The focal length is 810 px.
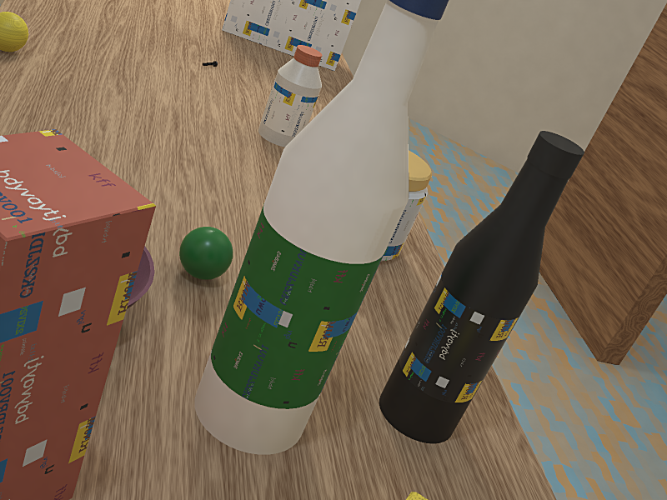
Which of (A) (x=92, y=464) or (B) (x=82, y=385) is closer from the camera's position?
(B) (x=82, y=385)

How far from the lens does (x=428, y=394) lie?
563mm

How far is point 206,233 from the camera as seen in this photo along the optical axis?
63.9 cm

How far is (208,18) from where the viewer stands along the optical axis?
4.213 feet

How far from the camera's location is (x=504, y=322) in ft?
1.755

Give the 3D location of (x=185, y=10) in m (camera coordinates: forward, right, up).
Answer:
(1.277, -0.233, 0.377)

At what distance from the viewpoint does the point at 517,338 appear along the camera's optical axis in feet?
6.884

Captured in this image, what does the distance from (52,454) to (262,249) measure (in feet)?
0.502

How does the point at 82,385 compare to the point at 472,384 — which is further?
the point at 472,384

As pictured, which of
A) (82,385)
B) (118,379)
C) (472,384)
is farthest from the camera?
(472,384)

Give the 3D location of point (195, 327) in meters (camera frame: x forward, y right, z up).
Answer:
(0.602, -0.102, -0.058)

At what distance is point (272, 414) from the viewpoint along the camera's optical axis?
49.8 cm

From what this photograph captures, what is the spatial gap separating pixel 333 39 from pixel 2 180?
3.247 ft

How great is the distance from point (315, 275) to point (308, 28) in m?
0.878

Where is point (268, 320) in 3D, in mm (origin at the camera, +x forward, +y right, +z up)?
(467, -37, -41)

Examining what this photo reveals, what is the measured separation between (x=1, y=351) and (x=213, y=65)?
0.831m

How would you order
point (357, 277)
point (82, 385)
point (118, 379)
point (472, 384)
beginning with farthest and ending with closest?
point (472, 384) > point (118, 379) > point (357, 277) > point (82, 385)

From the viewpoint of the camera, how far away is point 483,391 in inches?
26.22

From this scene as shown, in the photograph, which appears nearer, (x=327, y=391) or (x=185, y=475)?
(x=185, y=475)

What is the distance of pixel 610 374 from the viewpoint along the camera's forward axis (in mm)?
2113

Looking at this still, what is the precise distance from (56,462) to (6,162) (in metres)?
0.158

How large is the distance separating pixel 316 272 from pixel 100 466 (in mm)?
166

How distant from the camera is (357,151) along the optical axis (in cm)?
42.4
